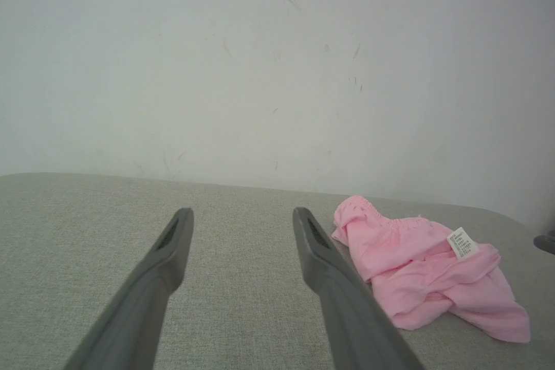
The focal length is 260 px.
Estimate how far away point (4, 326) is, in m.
0.190
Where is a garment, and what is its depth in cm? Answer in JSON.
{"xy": [418, 267], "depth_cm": 25.0}
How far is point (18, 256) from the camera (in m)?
0.252
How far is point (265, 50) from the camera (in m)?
0.514
